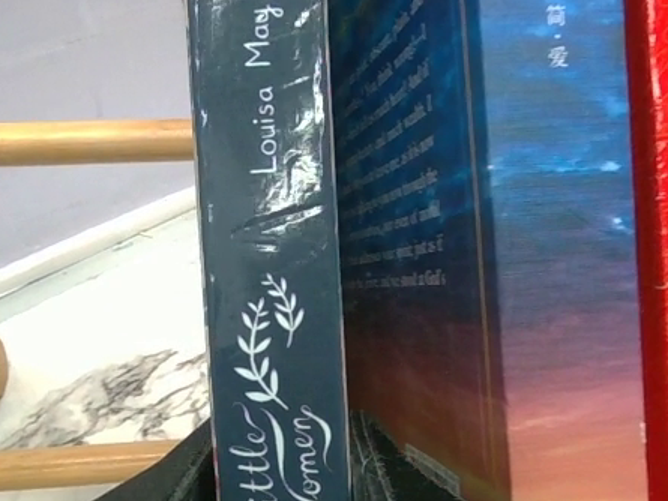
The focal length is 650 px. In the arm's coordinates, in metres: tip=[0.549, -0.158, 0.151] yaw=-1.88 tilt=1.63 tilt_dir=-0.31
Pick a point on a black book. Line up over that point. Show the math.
Black book: at (258, 21)
Spot straight below the gripper: (287, 424)
Gap right in the picture ≈ -0.005 m
Gap up in the picture ≈ 0.013 m
Picture right, in the arm's axes = (cos(yaw), sin(yaw)) = (cos(-1.88), sin(-1.88)) = (-0.304, -0.953)
Picture up, in the arm's axes = (-sin(yaw), cos(yaw)) = (0.953, -0.304)
Move = gap right * picture right + gap up * picture up = -0.005 * (-0.304, -0.953) + 0.013 * (0.953, -0.304) = (0.014, 0.001) m
Goal = tip + move = (0.549, -0.158) + (0.014, 0.001) = (0.563, -0.157) m
Length of the move = sqrt(0.014^2 + 0.001^2) = 0.014 m
Already lined up (within 0.02 m)? 0.014 < 0.02, so yes
